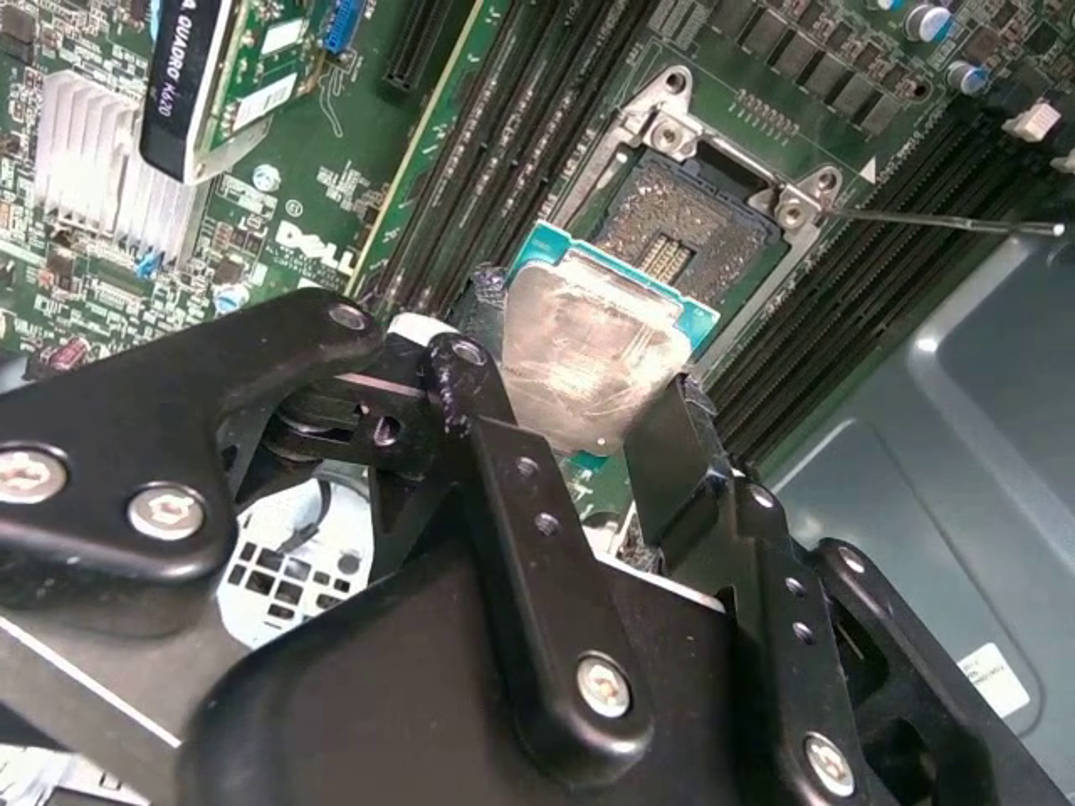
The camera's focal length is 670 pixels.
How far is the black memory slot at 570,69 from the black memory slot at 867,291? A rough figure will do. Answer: Roughly 5 in.
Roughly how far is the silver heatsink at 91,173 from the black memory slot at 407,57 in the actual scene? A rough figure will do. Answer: Roughly 4 in.
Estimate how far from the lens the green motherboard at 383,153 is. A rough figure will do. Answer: Roughly 8 in.
